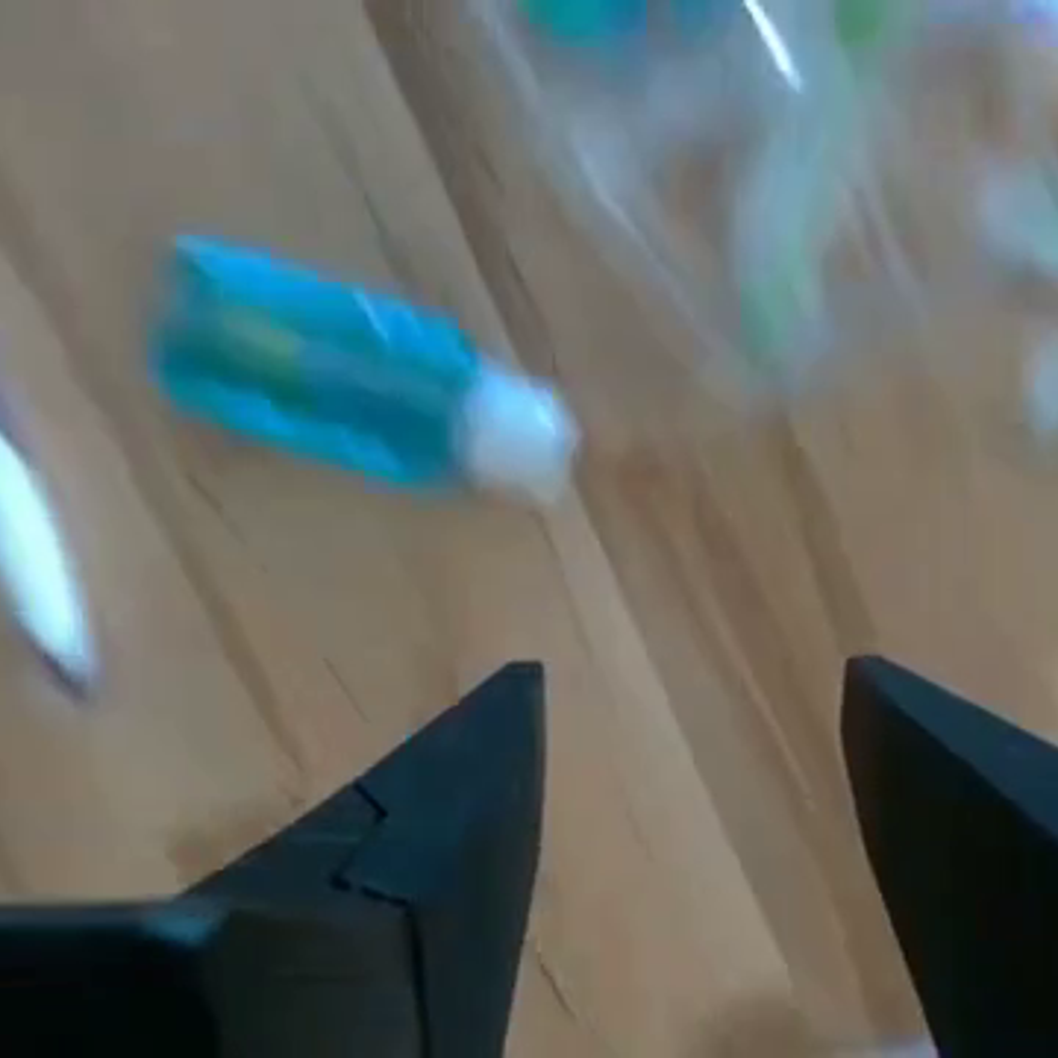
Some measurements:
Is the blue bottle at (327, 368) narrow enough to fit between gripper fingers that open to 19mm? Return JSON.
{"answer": false}
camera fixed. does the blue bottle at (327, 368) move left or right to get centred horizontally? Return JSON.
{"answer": "right"}
